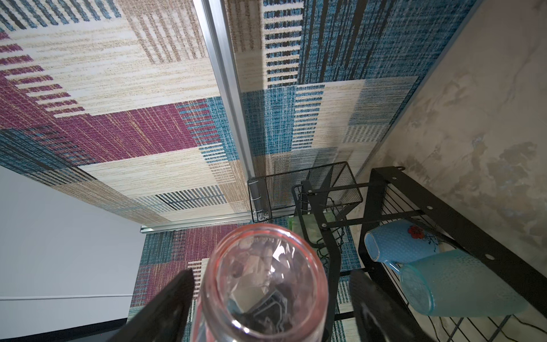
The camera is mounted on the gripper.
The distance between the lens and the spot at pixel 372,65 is 376 mm.
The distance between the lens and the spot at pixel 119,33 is 281 mm.
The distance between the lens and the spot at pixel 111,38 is 284 mm.
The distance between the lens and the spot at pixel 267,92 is 404 mm.
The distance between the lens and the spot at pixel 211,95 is 386 mm.
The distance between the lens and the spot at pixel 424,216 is 336 mm.
